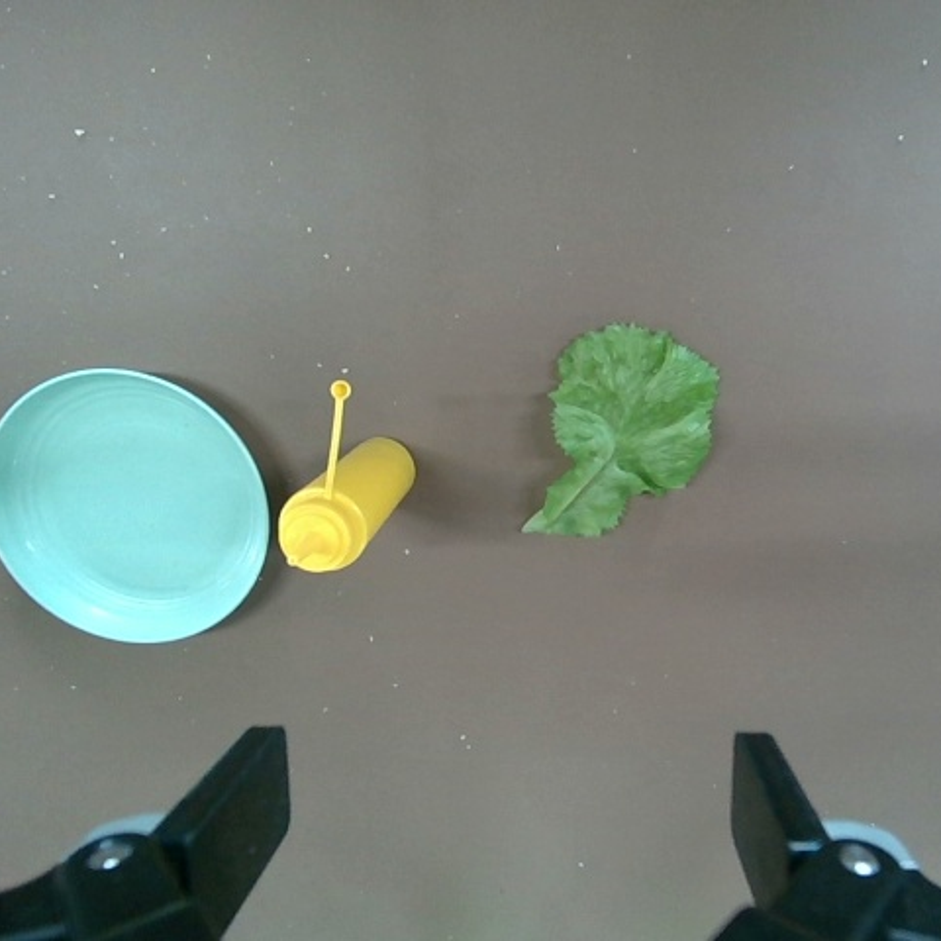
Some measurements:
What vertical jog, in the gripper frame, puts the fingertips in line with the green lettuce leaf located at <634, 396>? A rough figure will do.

Up 7 cm

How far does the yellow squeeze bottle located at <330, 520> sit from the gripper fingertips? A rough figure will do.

About 26 cm

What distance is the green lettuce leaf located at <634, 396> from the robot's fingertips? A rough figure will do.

About 38 cm

